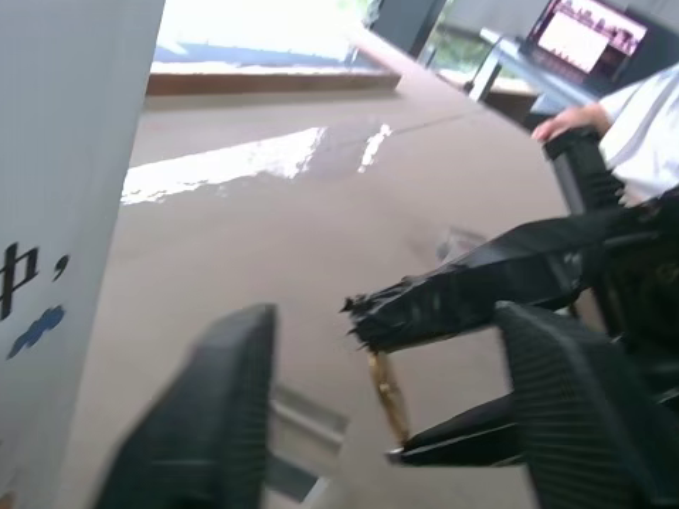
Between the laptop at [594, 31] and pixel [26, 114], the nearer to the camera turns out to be pixel [26, 114].
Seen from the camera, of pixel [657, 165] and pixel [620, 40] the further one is pixel [620, 40].
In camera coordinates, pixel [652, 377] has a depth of 13 cm.
